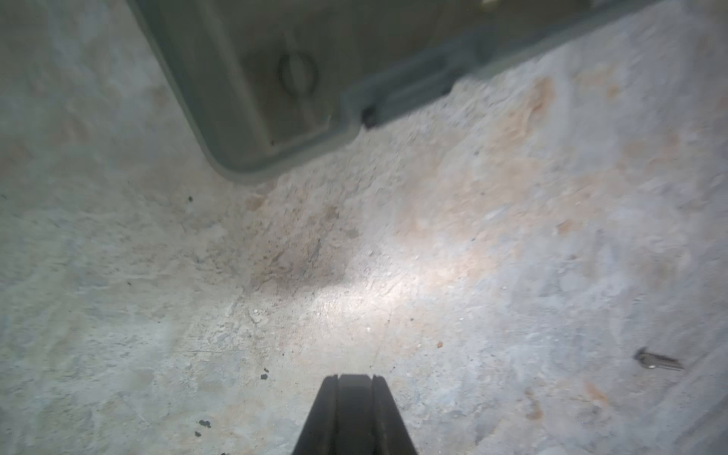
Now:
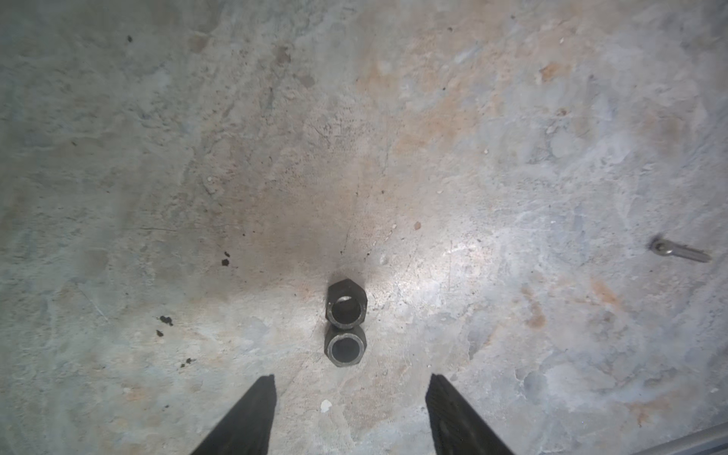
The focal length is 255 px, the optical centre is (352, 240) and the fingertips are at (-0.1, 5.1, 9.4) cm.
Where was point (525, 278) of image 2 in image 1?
[529, 383]
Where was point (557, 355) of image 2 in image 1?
[550, 439]
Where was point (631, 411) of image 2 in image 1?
out of view
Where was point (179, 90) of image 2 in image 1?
[234, 240]
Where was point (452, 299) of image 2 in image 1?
[464, 400]
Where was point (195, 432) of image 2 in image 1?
out of view
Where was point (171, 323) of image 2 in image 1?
[210, 426]
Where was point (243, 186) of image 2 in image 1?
[286, 316]
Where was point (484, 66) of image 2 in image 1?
[509, 222]
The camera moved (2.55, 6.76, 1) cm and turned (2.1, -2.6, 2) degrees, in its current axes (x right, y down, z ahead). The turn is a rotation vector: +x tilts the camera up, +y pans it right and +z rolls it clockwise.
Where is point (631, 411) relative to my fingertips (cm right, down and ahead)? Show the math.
In image 1: out of view, so can't triangulate
Depth by eye ~ 17.9 cm
Right of the camera ~ 19.8 cm
Down from the camera ~ 11.2 cm
From the fingertips = (right, down, depth) - fingertips = (19.8, 11.2, 17.9) - (-0.1, 5.1, 9.4) = (19.9, 6.1, 8.5) cm
Would the fingertips close on that exact spot? no
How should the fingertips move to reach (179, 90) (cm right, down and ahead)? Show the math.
In image 1: (234, 240)
Lens distortion: small
Without the rotation = (234, 240) rotated by (-2.1, 2.6, -2) degrees = (248, 253)
Parallax in y = 253 - 90 = 163 px
Pixels from centre = 253 - 240 = 13 px
Depth = (focal length * move down - pixels from centre * move ahead) / parallax = (255 * 6.76 - 13 * 1) / 163 = (1723.8 - 13) / 163 = 1710.8 / 163 = 10.5 cm
Right of the camera ~ -7.1 cm
Down from the camera ~ -5.8 cm
From the fingertips = (right, down, depth) - fingertips = (-7.1, -5.8, 10.5) - (-0.1, 5.1, 9.4) = (-7.0, -10.9, 1.1) cm
Would the fingertips close on that exact spot? no
